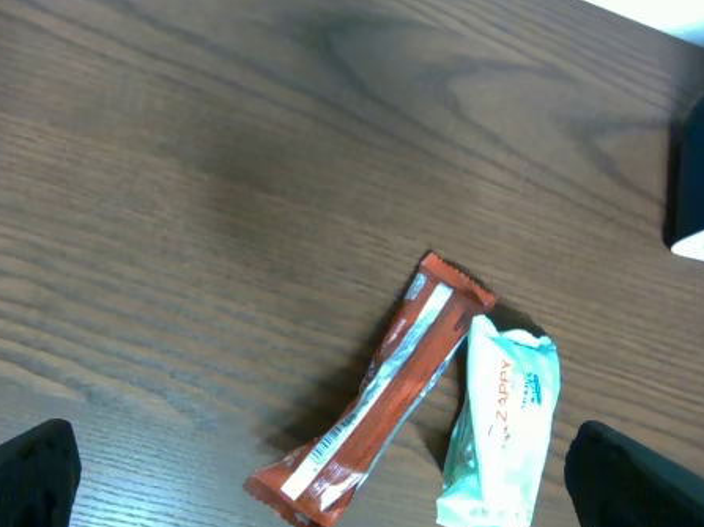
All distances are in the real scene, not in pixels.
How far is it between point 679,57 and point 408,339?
31.1 cm

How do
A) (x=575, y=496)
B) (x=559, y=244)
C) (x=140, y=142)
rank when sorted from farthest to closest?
(x=559, y=244), (x=140, y=142), (x=575, y=496)

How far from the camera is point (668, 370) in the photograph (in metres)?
0.356

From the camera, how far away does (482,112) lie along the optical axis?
13.79 inches

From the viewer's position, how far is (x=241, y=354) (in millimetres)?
289

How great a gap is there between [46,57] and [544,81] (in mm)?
322

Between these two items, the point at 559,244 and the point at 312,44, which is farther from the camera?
the point at 559,244

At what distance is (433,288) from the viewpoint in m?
0.305

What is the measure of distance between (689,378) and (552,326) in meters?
0.109

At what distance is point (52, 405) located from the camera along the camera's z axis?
26.1 cm

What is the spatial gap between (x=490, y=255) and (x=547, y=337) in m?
0.064

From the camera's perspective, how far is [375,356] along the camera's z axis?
29.3 cm

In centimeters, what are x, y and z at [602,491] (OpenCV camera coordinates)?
(4.1, 3.8, 8.6)

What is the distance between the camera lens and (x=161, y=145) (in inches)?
11.62

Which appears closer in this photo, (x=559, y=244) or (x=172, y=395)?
(x=172, y=395)

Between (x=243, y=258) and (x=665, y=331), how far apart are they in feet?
0.949

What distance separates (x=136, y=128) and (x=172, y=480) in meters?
0.201

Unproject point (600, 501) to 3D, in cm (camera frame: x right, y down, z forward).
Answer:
(4.1, 4.0, 8.6)

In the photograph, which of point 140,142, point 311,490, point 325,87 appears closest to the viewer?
point 311,490

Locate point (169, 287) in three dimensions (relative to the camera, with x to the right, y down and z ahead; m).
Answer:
(-0.104, 0.013, 0.285)

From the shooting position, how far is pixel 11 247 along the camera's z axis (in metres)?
0.267

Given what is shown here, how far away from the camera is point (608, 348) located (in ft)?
1.141

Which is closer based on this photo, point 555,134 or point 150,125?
point 150,125
